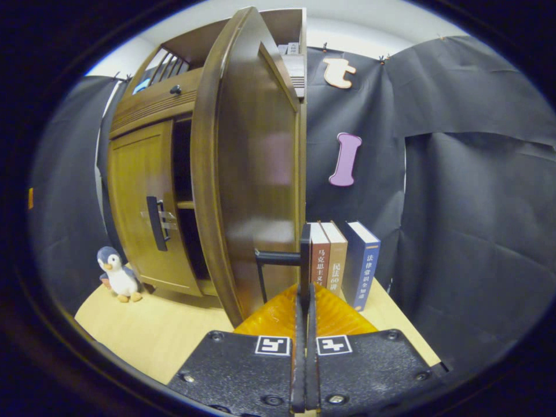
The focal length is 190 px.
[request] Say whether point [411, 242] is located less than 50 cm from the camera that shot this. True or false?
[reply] False
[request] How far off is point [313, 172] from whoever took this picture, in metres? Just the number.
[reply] 0.856
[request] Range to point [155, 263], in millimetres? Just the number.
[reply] 431
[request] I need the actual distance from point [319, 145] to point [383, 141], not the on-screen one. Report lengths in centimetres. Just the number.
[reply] 36.8
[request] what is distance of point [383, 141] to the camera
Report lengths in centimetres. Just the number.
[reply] 81.4
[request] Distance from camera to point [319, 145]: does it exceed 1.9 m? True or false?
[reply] False
